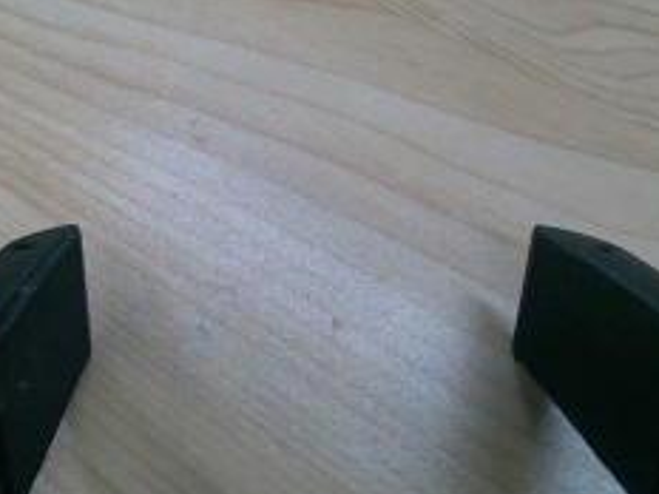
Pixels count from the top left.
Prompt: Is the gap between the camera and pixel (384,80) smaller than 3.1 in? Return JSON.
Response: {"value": false}

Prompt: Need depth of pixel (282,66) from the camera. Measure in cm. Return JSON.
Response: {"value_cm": 13.3}

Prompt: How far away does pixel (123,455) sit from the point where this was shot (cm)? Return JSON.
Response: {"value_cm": 9.2}

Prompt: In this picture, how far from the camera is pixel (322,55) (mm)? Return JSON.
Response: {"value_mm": 136}

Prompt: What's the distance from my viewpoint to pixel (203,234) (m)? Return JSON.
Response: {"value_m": 0.112}

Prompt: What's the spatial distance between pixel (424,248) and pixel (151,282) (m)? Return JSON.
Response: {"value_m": 0.050}

